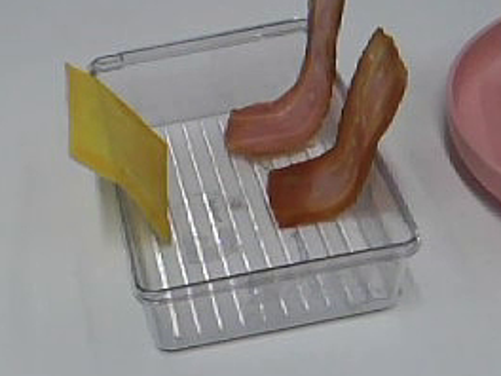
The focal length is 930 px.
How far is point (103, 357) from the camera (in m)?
0.458
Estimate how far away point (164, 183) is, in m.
0.521
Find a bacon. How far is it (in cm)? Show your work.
Position in the image: (317, 112)
Endpoints: (254, 158), (345, 2)
Span in the image = sqrt((345 - 254)^2 + (158 - 2)^2) = 181 px
Real span: about 9.5 cm
Distance = focal length * real span / span in the image = 930 * 9.5 / 181 = 48.8 cm
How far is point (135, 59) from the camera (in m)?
0.537
